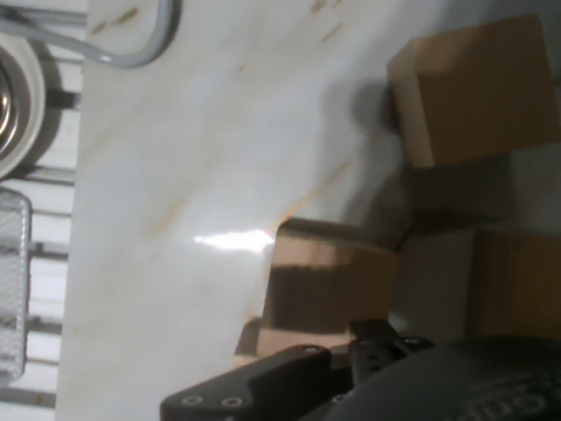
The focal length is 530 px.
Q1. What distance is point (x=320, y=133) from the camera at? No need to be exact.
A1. 0.30 meters

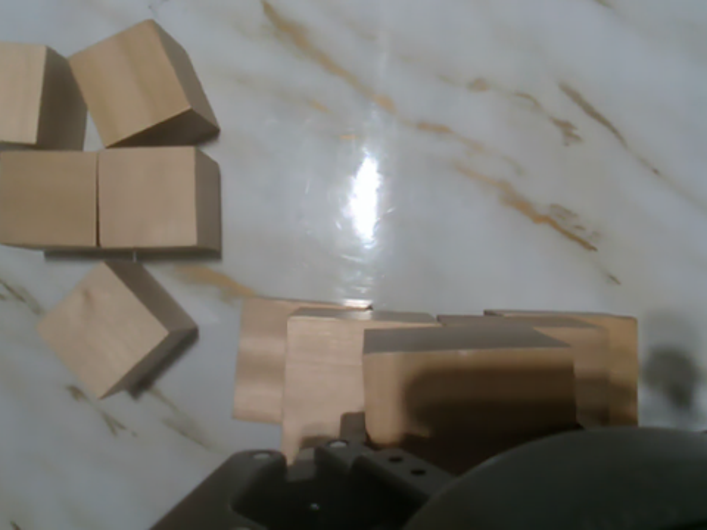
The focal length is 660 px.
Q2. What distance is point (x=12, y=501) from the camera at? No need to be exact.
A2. 0.37 meters

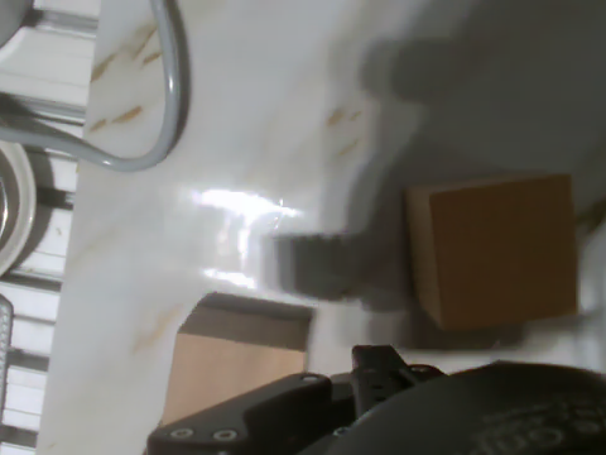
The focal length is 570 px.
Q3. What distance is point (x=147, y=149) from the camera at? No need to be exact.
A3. 0.30 meters

